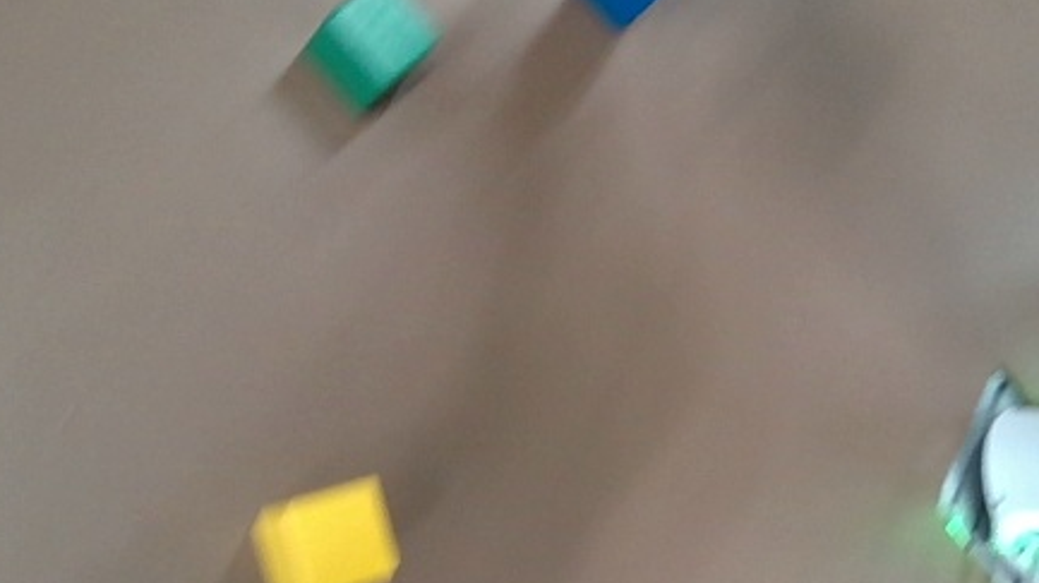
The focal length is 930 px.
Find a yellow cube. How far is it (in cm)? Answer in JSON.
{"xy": [327, 550], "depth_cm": 48.0}
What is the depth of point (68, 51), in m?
0.495
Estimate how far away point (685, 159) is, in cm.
76.8
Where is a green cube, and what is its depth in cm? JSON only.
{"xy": [380, 34], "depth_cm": 55.2}
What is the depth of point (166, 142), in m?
0.516
